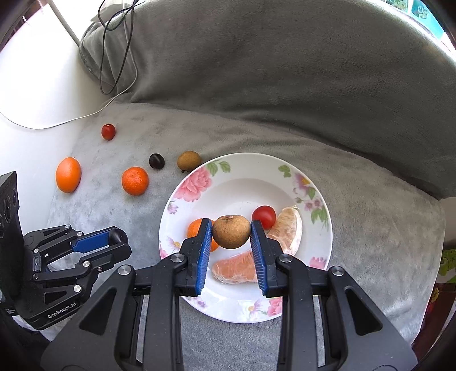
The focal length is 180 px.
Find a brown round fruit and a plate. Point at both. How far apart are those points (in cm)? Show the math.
Brown round fruit: at (231, 232), depth ≈ 11.1 cm
Plate: at (266, 305), depth ≈ 13.7 cm
Difference across the image ≈ 9.6 cm
Depth difference = 13.7 - 11.1 = 2.6 cm
Distance = √(difference across the image² + depth difference²) = √(9.6² + 2.6²) = 9.9 cm
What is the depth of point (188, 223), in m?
0.19
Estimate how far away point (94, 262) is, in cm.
10.4
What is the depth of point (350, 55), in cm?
9.9
